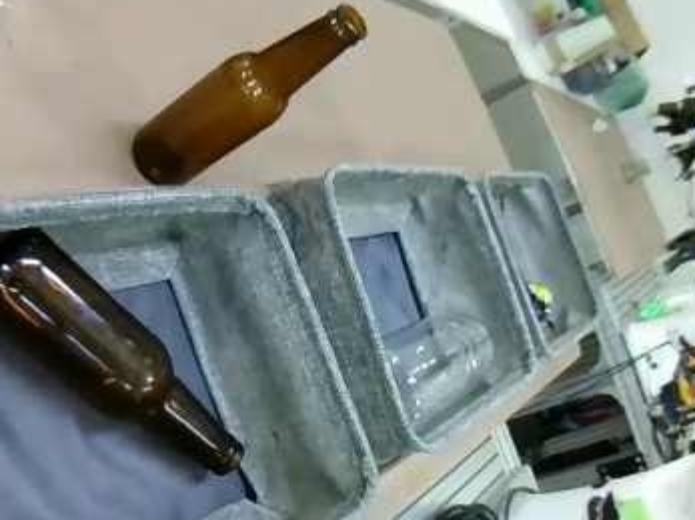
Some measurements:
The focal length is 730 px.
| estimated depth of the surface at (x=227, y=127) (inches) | 18.6 |
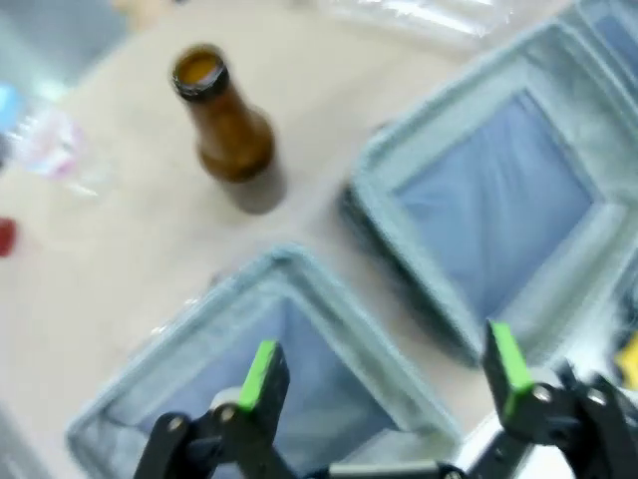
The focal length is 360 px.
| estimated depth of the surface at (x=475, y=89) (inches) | 12.0 |
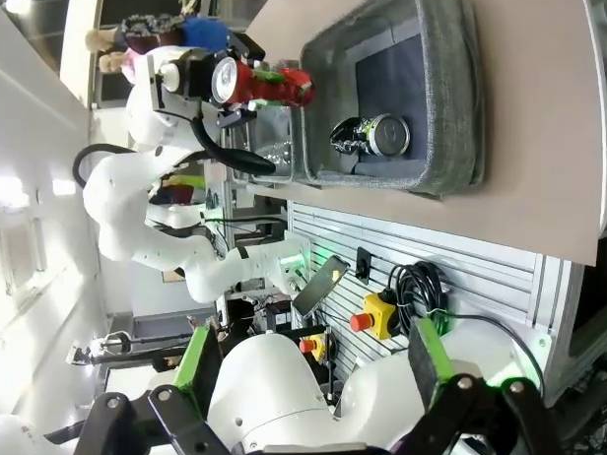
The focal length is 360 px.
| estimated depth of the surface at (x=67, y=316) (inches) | 129.4 |
